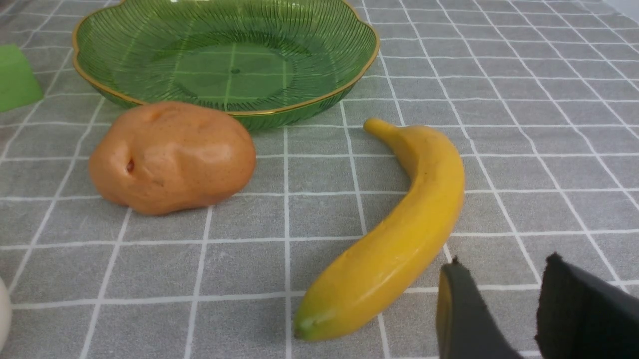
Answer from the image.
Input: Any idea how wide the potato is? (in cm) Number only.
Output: 6.5
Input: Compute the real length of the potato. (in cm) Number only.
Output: 9.3
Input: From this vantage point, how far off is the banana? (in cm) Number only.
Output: 22.6
